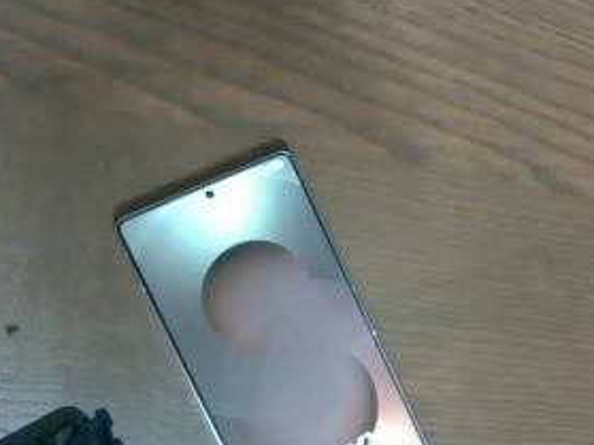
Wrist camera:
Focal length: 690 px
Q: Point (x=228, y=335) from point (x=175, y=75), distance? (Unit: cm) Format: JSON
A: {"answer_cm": 11.2}
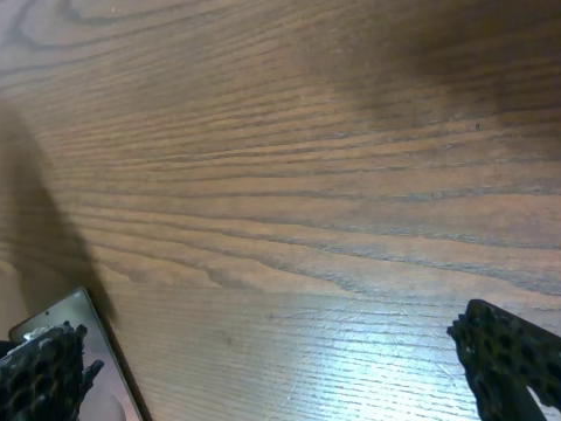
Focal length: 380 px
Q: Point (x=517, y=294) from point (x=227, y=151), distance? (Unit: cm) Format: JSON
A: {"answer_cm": 18.2}
